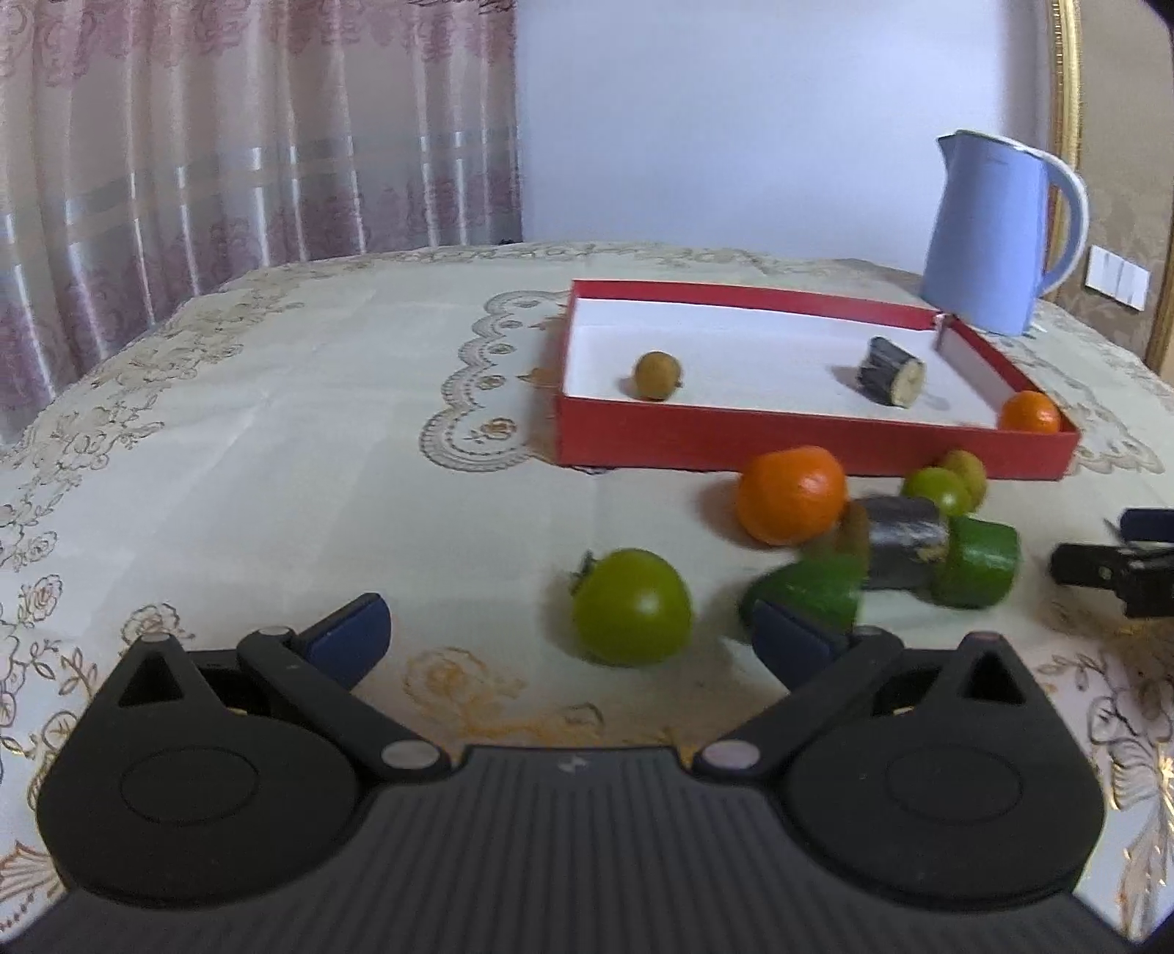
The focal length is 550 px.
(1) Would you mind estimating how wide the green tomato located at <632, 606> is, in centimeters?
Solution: Approximately 3.5 centimeters
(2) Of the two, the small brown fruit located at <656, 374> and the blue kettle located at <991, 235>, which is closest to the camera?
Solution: The small brown fruit
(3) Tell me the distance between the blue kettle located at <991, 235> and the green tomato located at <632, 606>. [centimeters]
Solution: Approximately 61.5 centimeters
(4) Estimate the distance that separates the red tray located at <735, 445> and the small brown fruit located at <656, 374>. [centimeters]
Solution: Approximately 7.0 centimeters
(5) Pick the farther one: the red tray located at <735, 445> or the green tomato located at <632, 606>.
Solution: The red tray
